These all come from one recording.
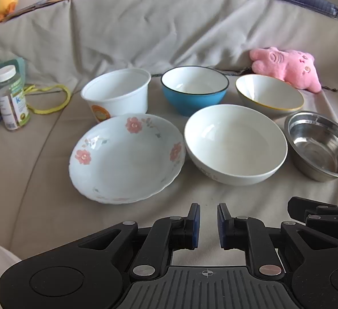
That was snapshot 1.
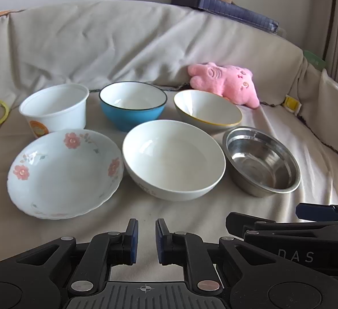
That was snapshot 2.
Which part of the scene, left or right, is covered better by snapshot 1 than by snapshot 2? left
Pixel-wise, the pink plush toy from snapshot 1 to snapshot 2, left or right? left
